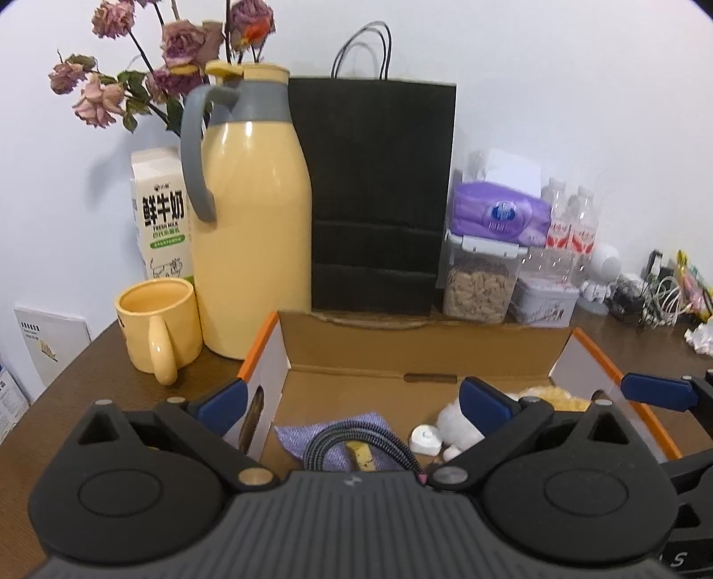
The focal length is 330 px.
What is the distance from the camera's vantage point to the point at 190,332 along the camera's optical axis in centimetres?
33.0

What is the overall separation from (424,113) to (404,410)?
35.0 cm

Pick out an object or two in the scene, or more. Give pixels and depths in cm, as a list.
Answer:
- cardboard box [419, 345]: 32.8 cm
- table [79, 387]: 26.9 cm

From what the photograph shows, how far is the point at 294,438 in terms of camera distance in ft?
0.77

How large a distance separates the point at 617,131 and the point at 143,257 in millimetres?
856

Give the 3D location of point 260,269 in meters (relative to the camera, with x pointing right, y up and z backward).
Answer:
(-0.093, 0.028, -0.321)

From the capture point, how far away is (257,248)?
31.2 cm

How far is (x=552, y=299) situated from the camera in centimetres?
44.7

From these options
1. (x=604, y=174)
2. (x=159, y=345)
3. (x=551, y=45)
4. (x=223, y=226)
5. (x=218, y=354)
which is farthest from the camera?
(x=604, y=174)

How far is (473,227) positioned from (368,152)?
170mm

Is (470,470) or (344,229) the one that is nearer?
(470,470)

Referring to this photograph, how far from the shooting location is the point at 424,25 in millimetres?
401

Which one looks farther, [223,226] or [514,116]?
[514,116]

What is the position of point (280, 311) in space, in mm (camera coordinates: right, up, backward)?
(-71, -14, -315)

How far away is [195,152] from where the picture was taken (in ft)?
0.77

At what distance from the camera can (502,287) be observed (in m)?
0.44

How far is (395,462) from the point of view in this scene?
0.21 metres

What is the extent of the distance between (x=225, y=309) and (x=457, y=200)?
0.31m
